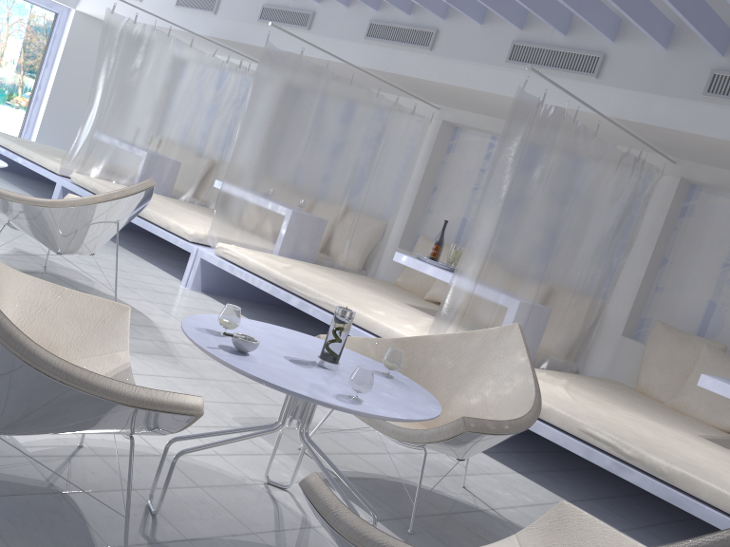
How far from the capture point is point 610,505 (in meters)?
4.23

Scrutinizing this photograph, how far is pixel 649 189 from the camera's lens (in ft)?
19.0

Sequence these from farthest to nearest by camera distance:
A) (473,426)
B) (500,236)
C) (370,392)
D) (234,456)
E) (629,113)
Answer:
1. (629,113)
2. (500,236)
3. (234,456)
4. (473,426)
5. (370,392)

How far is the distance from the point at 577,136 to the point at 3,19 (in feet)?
29.6

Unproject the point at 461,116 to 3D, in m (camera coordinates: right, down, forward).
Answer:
(0.83, -1.35, 7.22)

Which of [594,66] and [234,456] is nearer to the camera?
[234,456]

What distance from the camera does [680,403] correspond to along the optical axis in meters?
5.40

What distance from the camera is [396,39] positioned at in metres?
6.45

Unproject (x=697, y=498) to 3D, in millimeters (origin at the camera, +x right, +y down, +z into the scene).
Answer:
(1420, 960, 3653)

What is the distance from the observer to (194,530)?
7.92ft

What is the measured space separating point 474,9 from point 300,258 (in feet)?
7.66

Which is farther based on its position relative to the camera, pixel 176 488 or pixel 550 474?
pixel 550 474

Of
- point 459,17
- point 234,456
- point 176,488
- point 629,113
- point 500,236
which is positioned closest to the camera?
point 176,488

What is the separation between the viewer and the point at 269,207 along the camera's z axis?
6.36 metres

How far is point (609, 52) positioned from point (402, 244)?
9.01 ft

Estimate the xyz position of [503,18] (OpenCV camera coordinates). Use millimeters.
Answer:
(920, -1693, 5587)

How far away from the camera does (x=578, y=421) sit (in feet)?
13.1

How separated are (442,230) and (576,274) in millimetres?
1001

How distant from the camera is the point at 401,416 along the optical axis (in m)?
2.28

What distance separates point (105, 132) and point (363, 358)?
557 centimetres

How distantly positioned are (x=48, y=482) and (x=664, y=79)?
415 centimetres

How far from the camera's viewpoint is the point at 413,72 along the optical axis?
249 inches

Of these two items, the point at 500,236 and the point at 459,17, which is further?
the point at 459,17
